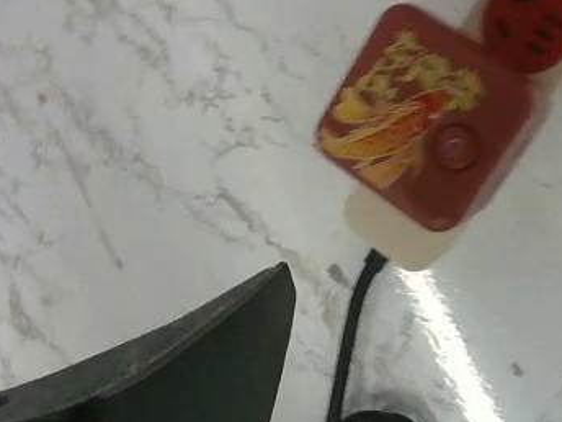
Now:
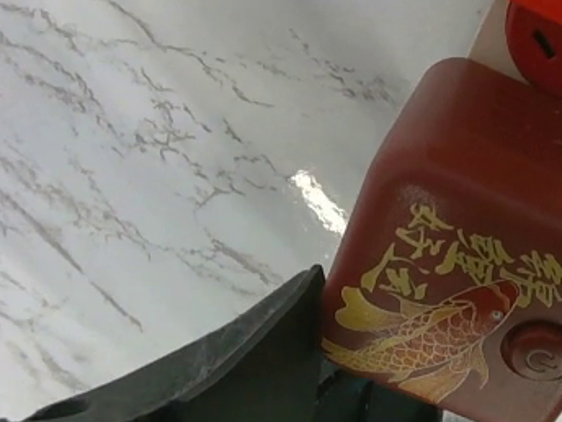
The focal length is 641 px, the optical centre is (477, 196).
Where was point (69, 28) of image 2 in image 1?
[171, 4]
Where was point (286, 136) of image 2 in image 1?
[308, 103]
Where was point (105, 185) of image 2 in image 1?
[146, 130]
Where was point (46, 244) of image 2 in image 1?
[69, 180]
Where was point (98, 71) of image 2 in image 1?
[180, 38]
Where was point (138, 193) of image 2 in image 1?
[171, 140]
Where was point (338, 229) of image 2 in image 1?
[326, 185]
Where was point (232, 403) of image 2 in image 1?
on the gripper
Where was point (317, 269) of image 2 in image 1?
on the gripper
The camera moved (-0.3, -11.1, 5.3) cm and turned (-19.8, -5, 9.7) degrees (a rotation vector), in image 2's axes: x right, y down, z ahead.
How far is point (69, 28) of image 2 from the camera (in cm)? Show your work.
Same point in image 1: (171, 4)
Lens distortion: too large to triangulate
Depth ≈ 22.0 cm
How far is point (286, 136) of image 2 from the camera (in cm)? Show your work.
Same point in image 1: (308, 103)
Lens distortion: small
Without the rotation = (308, 103) rotated by (19.8, 5, -9.7) degrees = (317, -110)
Disparity in y = -110 − 136 = -246 px
Pixels from centre = -110 − 196 = -306 px
Depth = (focal length × move down − pixels from centre × move ahead) ÷ disparity = (641 × (-11.1) − (-306) × 5.3) ÷ (-246) = (-7115.1 − (-1621.8)) ÷ (-246) = -5493.3 ÷ (-246) = 22.3 cm
